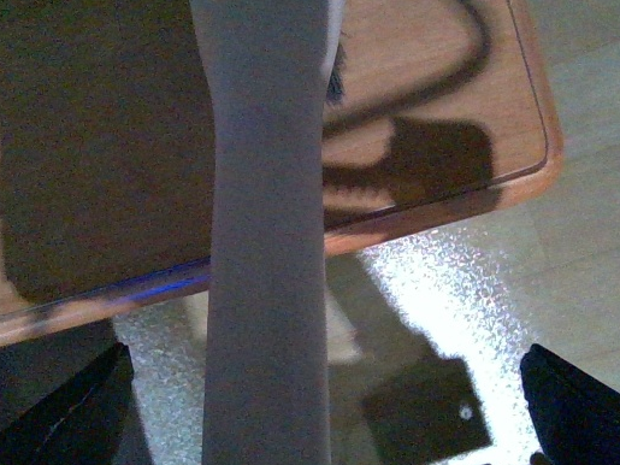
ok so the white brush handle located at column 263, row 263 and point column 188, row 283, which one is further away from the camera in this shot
I'd go with point column 188, row 283.
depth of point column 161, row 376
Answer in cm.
70.2 centimetres, roughly.
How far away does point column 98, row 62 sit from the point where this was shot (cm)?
Maybe 18.0 centimetres.
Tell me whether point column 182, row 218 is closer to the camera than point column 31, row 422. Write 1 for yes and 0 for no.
0
